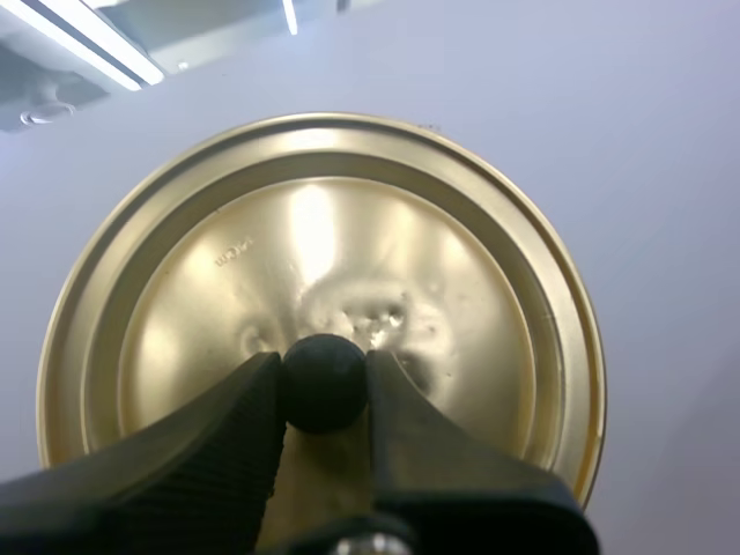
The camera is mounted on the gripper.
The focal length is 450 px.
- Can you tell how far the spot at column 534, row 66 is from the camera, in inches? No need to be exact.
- Somewhere near 15 in.
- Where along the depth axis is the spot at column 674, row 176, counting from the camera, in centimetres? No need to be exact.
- 41 cm or so.
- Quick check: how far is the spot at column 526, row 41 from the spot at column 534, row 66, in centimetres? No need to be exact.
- Around 2 cm, point to point.
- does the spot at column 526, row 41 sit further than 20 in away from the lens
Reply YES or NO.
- NO
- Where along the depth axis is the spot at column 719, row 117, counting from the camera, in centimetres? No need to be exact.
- Looks like 41 cm.
